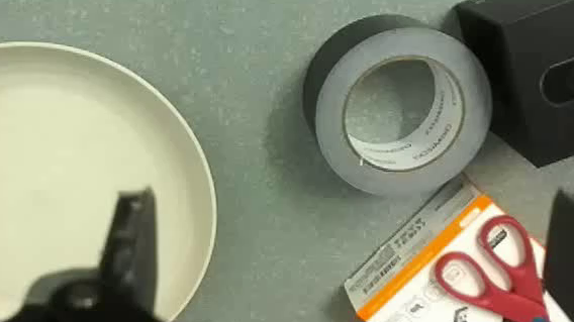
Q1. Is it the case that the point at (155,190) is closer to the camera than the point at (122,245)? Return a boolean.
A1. False

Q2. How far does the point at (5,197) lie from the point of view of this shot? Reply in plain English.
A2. By my estimate, the point at (5,197) is 527mm from the camera.

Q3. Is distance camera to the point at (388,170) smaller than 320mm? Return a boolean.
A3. False

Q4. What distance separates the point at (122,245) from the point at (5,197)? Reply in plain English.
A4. As the crow flies, the point at (122,245) to the point at (5,197) is 433mm.

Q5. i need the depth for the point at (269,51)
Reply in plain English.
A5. The point at (269,51) has a depth from the camera of 525mm.

